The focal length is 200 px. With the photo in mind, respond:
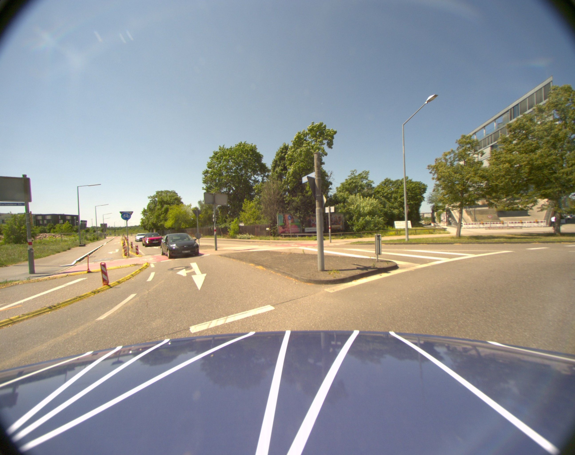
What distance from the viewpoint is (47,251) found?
1800 centimetres

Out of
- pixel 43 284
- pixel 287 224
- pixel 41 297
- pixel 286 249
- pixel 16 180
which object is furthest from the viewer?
pixel 287 224

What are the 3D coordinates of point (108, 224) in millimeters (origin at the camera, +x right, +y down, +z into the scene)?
(-59209, -1647, 66299)

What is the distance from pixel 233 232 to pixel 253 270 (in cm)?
2461

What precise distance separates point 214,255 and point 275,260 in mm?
5647

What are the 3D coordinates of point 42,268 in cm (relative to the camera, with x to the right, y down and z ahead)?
(-1376, 216, 1128)

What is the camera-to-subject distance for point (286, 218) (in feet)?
89.4

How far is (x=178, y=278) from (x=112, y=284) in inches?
86.5

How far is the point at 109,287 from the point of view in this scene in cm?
656

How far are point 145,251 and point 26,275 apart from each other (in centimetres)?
868

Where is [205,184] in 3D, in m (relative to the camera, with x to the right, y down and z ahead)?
(-17.52, -9.44, 42.31)

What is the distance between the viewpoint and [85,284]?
7258mm

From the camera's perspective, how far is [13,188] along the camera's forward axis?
8.99 meters

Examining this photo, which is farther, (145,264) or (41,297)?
(145,264)

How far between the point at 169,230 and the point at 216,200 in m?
53.8

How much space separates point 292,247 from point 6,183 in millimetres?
15548

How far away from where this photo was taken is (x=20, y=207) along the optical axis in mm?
8925

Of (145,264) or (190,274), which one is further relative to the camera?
(145,264)

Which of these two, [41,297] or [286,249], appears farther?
[286,249]

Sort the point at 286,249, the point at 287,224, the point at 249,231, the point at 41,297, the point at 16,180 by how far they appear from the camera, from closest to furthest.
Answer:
the point at 41,297, the point at 16,180, the point at 286,249, the point at 287,224, the point at 249,231

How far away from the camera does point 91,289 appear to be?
6.44 m

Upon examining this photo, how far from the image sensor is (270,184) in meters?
27.5

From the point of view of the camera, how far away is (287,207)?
2932 centimetres
